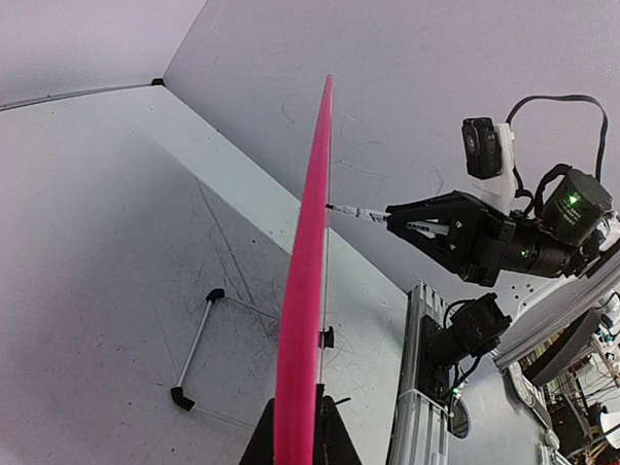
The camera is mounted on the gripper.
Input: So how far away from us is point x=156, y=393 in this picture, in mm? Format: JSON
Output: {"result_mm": 273}
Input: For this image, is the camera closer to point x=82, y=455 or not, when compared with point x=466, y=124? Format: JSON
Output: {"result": true}
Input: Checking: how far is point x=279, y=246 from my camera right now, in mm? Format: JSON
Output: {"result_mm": 554}
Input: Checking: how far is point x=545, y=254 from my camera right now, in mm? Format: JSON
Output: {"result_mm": 293}
